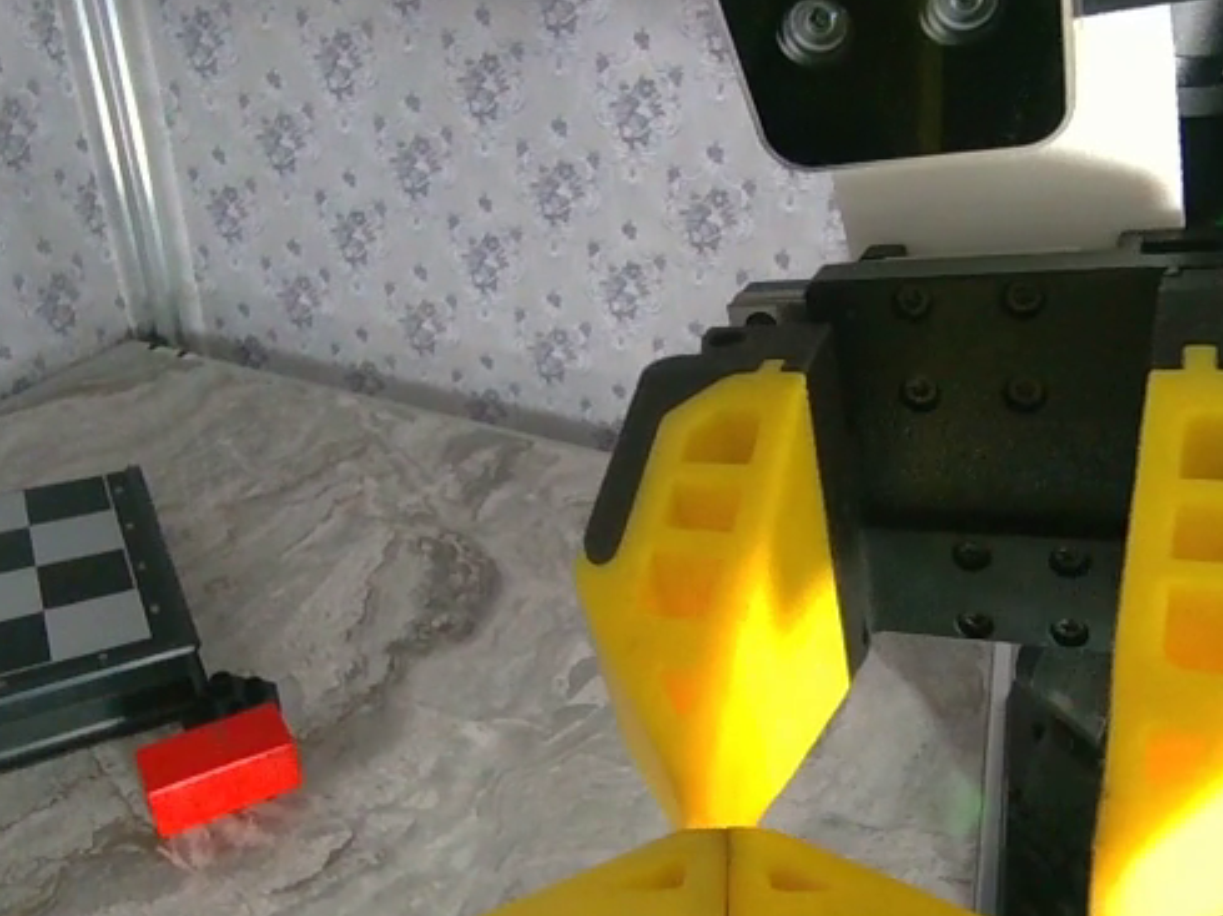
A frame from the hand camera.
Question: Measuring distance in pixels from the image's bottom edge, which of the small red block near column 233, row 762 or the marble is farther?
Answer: the marble

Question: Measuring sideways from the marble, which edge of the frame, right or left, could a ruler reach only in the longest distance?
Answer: right

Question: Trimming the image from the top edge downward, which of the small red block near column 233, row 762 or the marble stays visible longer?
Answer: the small red block

